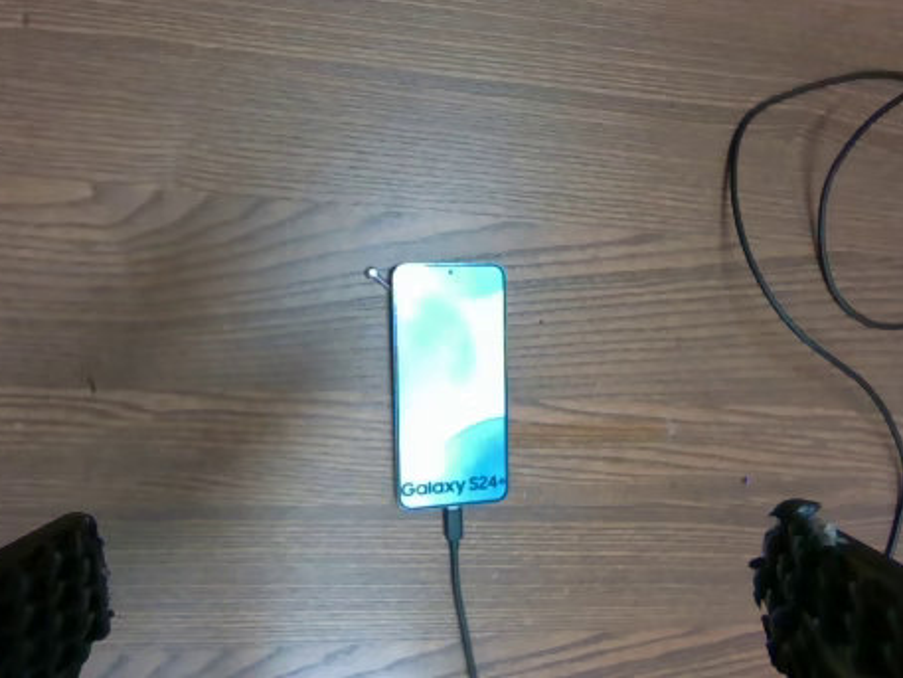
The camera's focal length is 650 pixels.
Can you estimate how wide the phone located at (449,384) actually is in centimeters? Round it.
7 centimeters.
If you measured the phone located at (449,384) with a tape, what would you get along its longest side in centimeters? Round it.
16 centimeters.
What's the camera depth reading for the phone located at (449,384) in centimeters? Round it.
42 centimeters.
